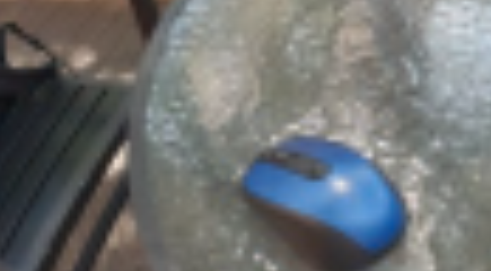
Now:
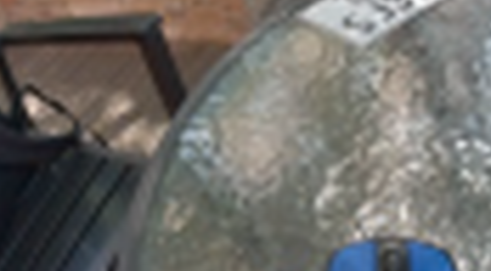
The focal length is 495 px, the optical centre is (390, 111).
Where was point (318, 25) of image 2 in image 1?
out of view
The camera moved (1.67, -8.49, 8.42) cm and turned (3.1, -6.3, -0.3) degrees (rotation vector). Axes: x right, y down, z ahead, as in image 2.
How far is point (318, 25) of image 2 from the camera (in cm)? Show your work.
Same point in image 1: out of view, so can't triangulate
Depth: about 44.4 cm
